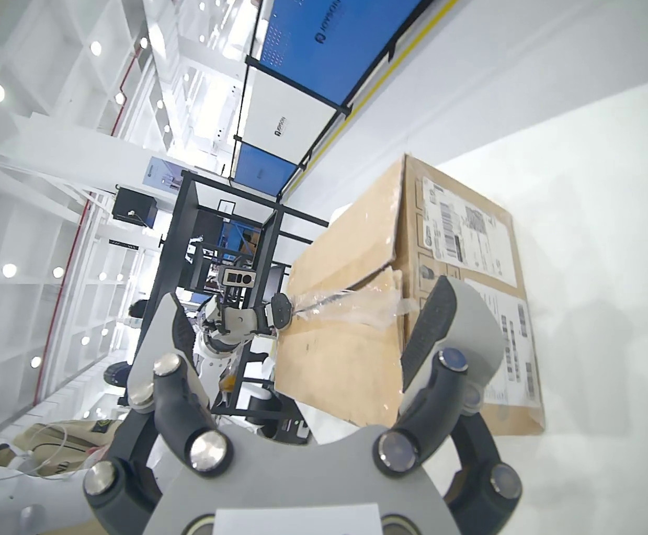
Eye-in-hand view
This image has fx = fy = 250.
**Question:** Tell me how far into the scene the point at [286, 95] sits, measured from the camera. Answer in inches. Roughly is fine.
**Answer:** About 104 in.

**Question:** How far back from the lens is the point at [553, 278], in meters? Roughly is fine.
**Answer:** About 0.25 m.

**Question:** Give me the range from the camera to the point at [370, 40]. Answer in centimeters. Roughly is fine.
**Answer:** About 202 cm.

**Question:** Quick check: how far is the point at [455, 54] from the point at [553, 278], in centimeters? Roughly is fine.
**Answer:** About 176 cm.

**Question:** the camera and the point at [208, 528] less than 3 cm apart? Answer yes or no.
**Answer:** No.

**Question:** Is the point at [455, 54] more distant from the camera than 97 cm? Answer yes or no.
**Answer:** Yes.

